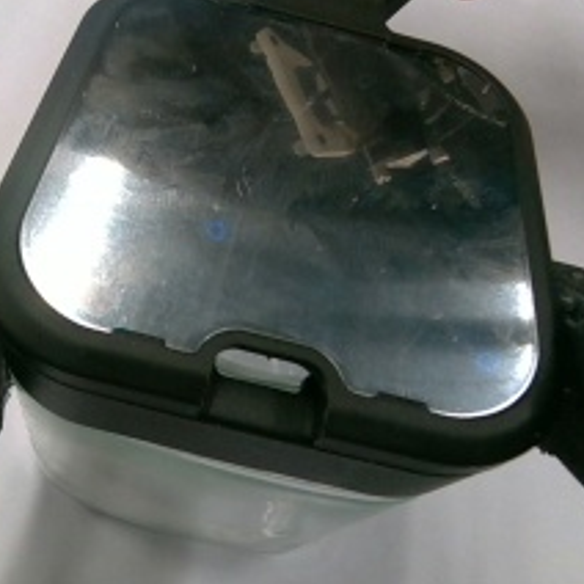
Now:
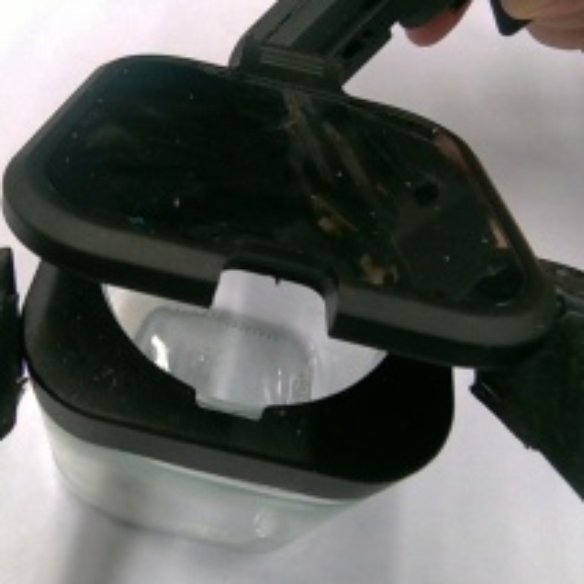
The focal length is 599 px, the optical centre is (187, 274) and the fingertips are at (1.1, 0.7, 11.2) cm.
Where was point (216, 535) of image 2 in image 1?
[223, 535]
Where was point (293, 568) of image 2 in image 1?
[305, 572]
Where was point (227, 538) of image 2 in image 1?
[236, 538]
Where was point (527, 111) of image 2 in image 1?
[567, 79]
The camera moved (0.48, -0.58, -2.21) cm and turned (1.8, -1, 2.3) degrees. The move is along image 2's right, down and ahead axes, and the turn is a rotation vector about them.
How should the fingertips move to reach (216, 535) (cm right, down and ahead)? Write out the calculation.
Same point in image 1: (223, 535)
Lens distortion: small
Corrected for the turn = (223, 535) rotated by (-1.8, 1, -2.3) degrees = (245, 556)
Shift in x = 245 - 216 = 29 px
Pixels from centre = 245 - 187 = 58 px
Depth = (focal length * move right - pixels from centre * move ahead) / shift = (599 * 0.48 - 58 * (-2.21)) / 29 = (287.52 - (-128.18)) / 29 = 415.7 / 29 = 14.3 cm
Right of the camera = (x - centre x) * depth / focal length = (216 - 187) * 14.3 / 599 = 0.7 cm
Down from the camera = (y - centre y) * depth / focal length = (535 - 274) * 14.3 / 599 = 6.2 cm
Offset = (right, down, depth) - fingertips = (0.7, 6.2, 14.3) - (1.1, 0.7, 11.2) = (-0.4, 5.5, 3.1) cm
Between the fingers? no
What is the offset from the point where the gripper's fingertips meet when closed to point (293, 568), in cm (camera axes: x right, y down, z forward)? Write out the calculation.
Same point in image 1: (305, 572)
Lens distortion: small
Corrected for the turn = (305, 572) rotated by (-1.8, 1, -2.3) degrees = (330, 592)
Shift in x = 330 - 293 = 37 px
Pixels from centre = 330 - 187 = 143 px
Depth = (focal length * move right - pixels from centre * move ahead) / shift = (599 * 0.48 - 143 * (-2.21)) / 37 = (287.52 - (-316.03)) / 37 = 603.55 / 37 = 16.3 cm
Right of the camera = (x - centre x) * depth / focal length = (293 - 187) * 16.3 / 599 = 2.9 cm
Down from the camera = (y - centre y) * depth / focal length = (568 - 274) * 16.3 / 599 = 8.0 cm
Offset = (right, down, depth) - fingertips = (2.9, 8.0, 16.3) - (1.1, 0.7, 11.2) = (1.8, 7.3, 5.1) cm
Between the fingers? no
